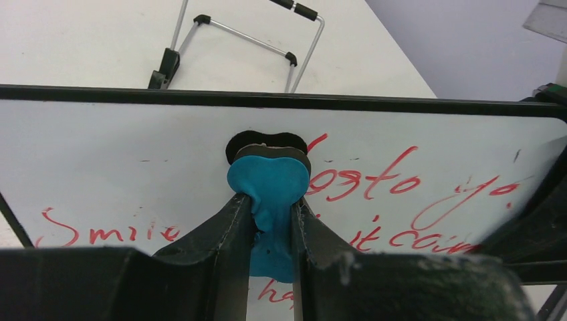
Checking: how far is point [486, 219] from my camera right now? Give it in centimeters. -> 16.4 cm
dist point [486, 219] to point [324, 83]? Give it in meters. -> 0.332 m
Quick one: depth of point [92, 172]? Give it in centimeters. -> 13.4 cm
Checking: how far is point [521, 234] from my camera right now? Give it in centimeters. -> 15.4 cm
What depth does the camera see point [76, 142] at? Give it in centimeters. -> 12.6 cm
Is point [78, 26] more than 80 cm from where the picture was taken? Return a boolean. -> false
